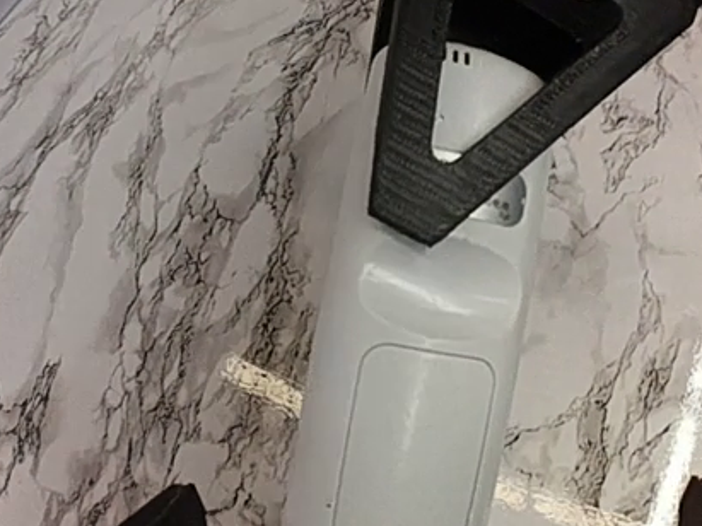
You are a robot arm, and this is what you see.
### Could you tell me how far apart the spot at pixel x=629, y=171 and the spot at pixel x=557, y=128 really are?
229 millimetres

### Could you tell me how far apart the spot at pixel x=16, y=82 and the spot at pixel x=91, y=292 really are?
244 millimetres

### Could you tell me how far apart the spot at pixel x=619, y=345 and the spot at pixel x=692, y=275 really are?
59 millimetres

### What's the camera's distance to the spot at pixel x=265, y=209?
336 millimetres

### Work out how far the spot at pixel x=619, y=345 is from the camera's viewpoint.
265 millimetres

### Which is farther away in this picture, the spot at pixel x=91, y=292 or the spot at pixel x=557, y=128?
the spot at pixel x=91, y=292

